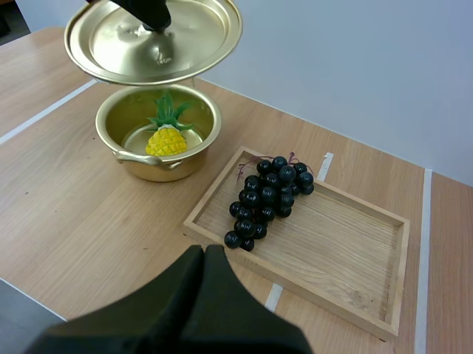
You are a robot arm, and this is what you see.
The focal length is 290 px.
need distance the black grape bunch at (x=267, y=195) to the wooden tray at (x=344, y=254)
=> 125 mm
